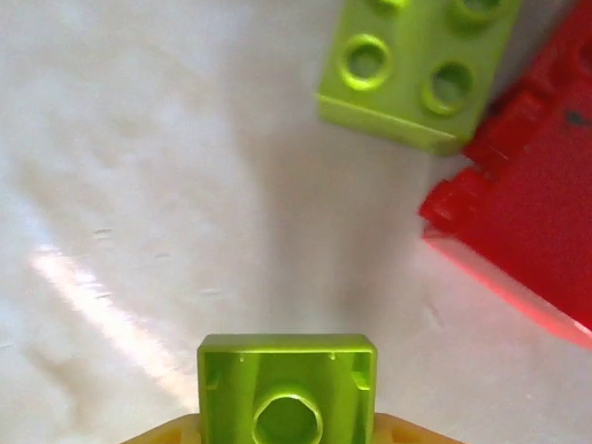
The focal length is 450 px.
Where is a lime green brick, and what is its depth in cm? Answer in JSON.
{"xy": [415, 55], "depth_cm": 8.3}
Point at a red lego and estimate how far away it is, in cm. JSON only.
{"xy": [545, 205], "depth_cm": 7.2}
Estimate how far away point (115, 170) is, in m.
0.113
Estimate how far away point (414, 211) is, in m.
0.105
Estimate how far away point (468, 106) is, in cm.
8.3
